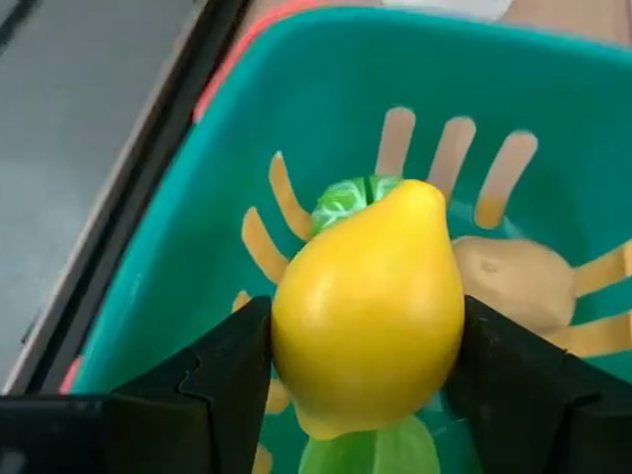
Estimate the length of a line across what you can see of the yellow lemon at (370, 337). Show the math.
Real size ≈ 4.5 cm
Endpoints: (347, 220), (388, 423)
Apparent size = √((388 - 347)² + (423 - 220)²) = 207 px
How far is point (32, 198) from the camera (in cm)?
123.7
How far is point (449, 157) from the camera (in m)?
0.199
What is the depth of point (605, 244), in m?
0.170
